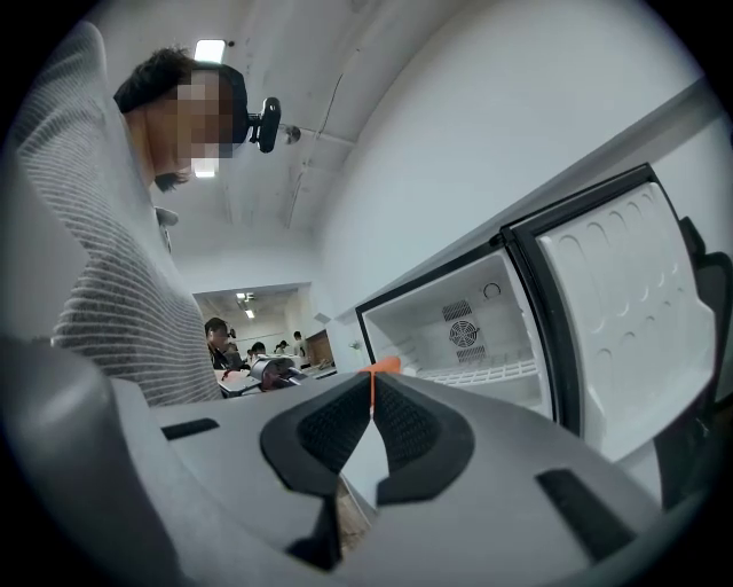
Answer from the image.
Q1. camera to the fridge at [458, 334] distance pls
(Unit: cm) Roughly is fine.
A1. I'd estimate 49 cm.

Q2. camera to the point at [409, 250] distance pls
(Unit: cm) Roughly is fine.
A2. I'd estimate 134 cm.

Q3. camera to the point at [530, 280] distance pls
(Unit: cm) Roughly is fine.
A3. I'd estimate 19 cm.

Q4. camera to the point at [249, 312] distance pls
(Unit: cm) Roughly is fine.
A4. I'd estimate 413 cm.

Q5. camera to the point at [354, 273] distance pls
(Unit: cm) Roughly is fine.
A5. I'd estimate 204 cm.

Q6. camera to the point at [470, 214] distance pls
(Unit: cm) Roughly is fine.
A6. I'd estimate 90 cm.

